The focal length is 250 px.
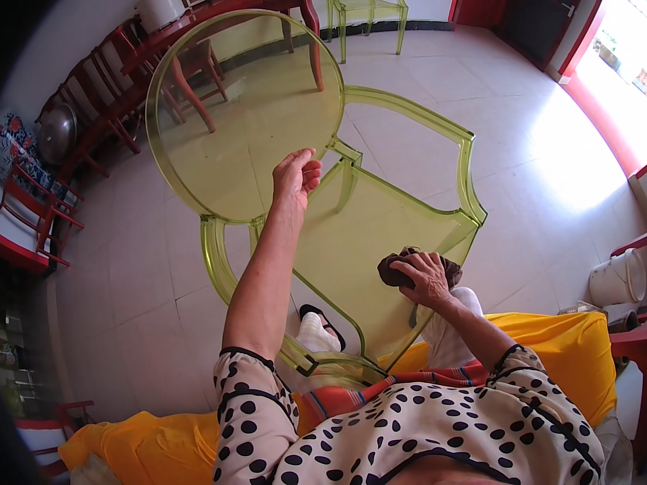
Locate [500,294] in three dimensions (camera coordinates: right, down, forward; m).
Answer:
(0.787, 0.237, 0.893)

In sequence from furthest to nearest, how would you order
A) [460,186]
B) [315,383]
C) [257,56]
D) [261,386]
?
[257,56]
[460,186]
[315,383]
[261,386]

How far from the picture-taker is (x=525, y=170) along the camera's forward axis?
111.9 centimetres

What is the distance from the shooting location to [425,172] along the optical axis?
1.128 metres

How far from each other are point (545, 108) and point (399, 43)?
5.168ft

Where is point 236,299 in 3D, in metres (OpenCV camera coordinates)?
(-0.115, 0.073, 0.305)

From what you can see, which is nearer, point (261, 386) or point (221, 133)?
point (261, 386)

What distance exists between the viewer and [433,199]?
1084 mm

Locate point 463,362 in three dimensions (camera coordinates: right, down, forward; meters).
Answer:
(0.284, 0.254, 0.413)

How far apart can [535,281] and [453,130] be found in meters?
1.025

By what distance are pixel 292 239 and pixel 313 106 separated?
115.8cm

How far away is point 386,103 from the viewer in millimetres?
467

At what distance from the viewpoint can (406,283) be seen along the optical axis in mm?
492

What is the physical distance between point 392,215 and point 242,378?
96.6cm

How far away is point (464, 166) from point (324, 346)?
0.518 meters

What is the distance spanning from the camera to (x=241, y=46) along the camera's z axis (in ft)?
5.111

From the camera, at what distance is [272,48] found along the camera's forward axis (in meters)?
1.623

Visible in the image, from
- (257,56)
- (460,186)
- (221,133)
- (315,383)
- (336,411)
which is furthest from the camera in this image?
(257,56)

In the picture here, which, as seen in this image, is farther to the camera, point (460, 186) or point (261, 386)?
point (460, 186)

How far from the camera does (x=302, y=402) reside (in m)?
0.465

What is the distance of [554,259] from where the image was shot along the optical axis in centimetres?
92.3

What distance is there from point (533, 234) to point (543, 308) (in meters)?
0.406
